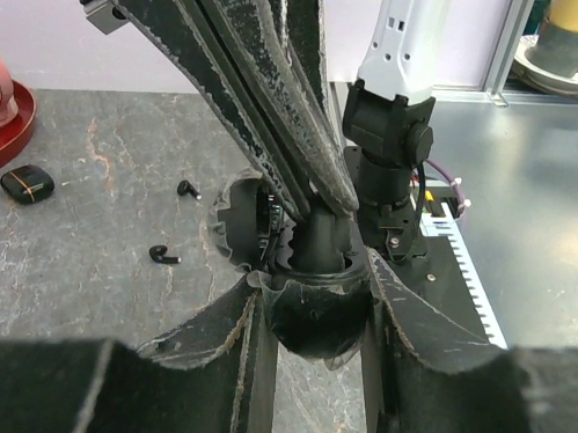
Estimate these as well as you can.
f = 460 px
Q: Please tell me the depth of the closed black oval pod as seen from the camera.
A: 51.1 centimeters.
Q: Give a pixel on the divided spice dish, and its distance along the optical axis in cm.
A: I can't answer that: there isn't a divided spice dish in the photo.
